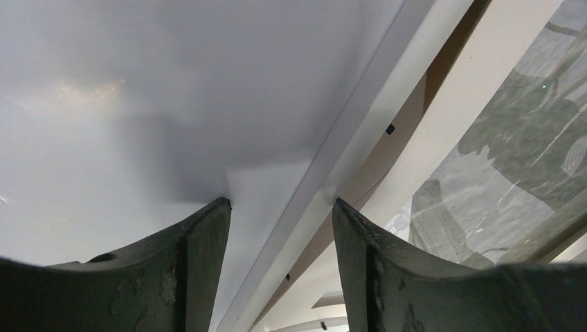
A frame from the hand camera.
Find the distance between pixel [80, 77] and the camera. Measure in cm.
10 cm
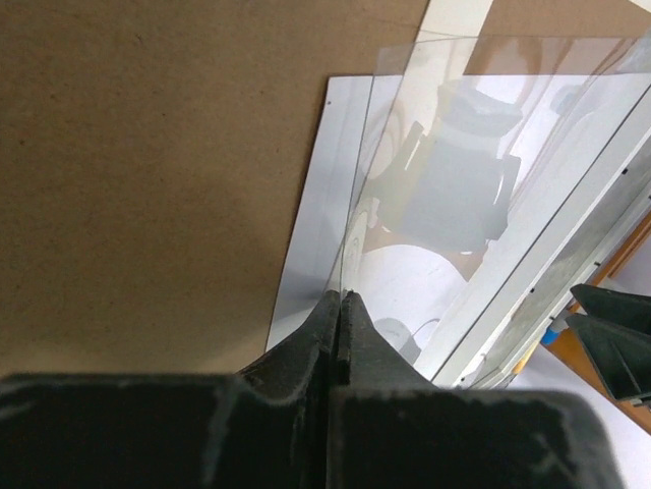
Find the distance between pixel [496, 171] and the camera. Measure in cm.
19 cm
